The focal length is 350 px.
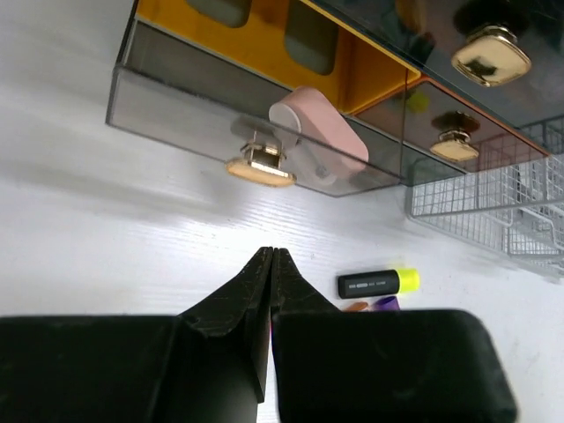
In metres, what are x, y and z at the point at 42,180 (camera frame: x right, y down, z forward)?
(-0.167, -0.025, 0.235)

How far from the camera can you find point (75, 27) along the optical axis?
25.6 cm

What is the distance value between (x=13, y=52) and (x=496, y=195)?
0.581m

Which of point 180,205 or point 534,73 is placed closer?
point 534,73

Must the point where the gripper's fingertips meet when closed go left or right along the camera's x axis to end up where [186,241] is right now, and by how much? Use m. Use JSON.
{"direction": "left", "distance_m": 0.074}

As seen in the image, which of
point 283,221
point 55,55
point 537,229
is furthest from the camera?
point 537,229

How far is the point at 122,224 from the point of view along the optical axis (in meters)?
0.258

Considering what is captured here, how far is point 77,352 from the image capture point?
0.031m

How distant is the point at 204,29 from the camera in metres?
0.215

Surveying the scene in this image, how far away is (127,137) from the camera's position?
0.873 ft

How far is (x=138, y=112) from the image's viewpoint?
6.37 inches

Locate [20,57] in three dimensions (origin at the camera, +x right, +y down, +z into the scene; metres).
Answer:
(-0.183, -0.110, 0.237)

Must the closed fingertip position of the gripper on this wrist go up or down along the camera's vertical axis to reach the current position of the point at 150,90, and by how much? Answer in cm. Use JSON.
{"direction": "up", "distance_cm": 6.7}

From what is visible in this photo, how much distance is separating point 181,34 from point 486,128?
22.7cm

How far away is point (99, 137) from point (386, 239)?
0.303 m

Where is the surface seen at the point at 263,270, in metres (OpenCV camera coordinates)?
(-0.007, 0.017, 0.111)

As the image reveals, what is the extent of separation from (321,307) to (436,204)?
1.268 ft

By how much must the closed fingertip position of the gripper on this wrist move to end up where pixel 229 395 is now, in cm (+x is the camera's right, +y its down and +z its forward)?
(-0.4, 1.4, -9.1)

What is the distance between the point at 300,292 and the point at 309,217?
254mm

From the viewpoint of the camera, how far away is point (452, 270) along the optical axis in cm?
45.0

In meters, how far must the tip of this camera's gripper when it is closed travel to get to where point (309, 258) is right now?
0.194

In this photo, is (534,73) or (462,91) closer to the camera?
(534,73)

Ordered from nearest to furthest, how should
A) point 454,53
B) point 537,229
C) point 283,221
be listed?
point 454,53 → point 283,221 → point 537,229

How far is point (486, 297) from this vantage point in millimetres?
482

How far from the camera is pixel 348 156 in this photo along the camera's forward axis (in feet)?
0.585

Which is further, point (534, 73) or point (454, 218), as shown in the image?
point (454, 218)

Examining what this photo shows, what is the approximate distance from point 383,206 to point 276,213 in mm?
142
